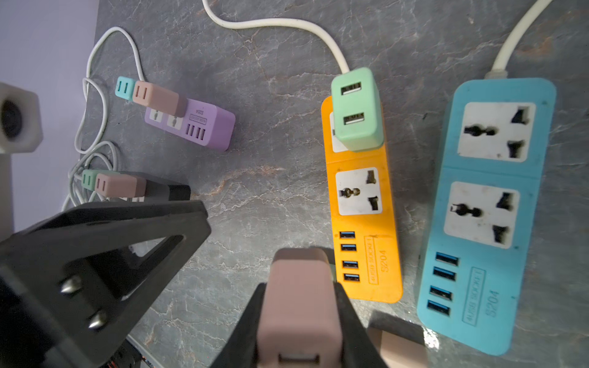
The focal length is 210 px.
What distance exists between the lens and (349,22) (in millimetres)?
210

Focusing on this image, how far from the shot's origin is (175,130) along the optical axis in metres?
0.284

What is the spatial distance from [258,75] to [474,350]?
0.319 metres

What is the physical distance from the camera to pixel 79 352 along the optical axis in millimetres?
97

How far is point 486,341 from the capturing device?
12.5 centimetres

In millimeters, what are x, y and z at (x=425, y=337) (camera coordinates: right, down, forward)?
(103, 120, 166)

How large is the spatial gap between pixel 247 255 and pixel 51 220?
0.169m

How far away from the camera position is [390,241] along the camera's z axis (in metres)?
0.153

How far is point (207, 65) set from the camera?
1.011ft

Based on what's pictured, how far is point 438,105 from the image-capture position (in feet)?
0.560

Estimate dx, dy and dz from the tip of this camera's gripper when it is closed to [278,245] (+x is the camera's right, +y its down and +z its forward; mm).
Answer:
(-21, 22, 139)

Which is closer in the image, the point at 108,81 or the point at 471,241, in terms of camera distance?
the point at 471,241

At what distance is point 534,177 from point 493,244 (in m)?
0.043

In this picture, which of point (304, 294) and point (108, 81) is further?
point (108, 81)

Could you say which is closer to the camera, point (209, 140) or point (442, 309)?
point (442, 309)

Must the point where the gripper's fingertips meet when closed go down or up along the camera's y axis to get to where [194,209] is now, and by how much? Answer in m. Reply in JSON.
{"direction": "up", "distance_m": 0.027}

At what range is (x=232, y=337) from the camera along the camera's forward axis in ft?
0.218

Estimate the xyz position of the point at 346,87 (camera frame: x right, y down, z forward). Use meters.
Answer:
(0.031, -0.052, 0.130)

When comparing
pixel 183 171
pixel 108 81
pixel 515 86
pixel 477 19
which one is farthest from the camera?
pixel 108 81

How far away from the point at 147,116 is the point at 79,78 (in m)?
0.410

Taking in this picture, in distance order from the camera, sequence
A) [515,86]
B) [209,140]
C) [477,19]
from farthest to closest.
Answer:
1. [209,140]
2. [477,19]
3. [515,86]

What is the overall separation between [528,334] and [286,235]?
194 mm

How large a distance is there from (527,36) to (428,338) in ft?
0.736

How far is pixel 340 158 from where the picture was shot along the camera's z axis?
0.572ft

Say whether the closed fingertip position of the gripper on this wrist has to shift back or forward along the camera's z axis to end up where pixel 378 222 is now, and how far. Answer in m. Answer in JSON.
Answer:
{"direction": "forward", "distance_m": 0.064}

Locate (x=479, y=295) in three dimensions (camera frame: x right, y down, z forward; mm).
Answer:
(113, 69, 128)

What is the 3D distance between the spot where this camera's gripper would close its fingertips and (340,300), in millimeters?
22
